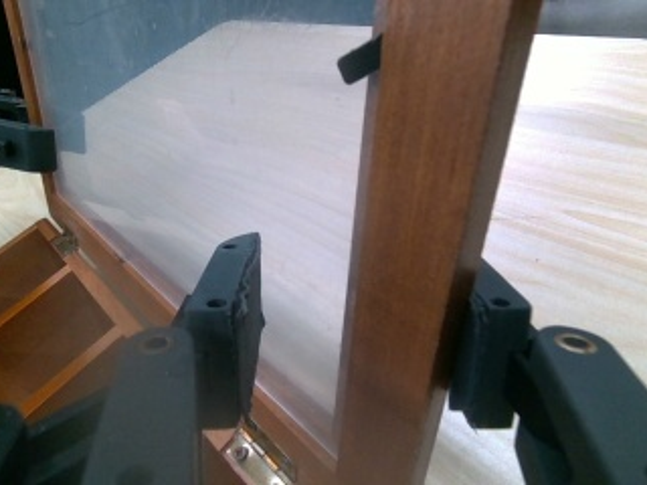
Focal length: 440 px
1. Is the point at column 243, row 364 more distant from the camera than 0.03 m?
Yes
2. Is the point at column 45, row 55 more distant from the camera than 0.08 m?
Yes
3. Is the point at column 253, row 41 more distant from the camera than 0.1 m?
No
